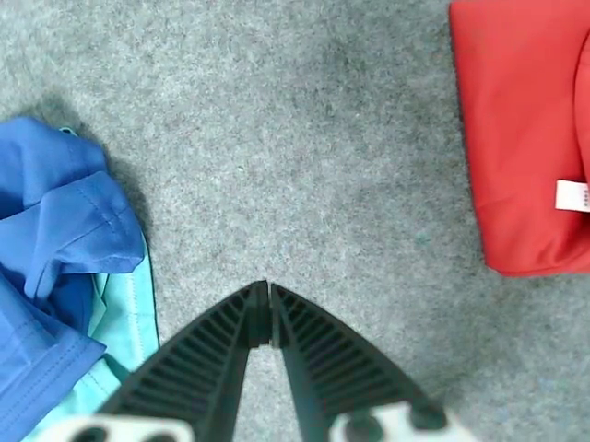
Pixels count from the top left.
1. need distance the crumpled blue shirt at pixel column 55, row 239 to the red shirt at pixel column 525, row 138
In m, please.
0.197 m.
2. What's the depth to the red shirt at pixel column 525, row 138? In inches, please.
7.1 in.
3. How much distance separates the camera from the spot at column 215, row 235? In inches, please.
7.6 in.
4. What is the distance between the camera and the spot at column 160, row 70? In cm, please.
17.6 cm.
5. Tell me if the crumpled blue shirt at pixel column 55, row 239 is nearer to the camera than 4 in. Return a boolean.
False
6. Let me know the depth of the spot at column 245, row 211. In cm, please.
19.0 cm.
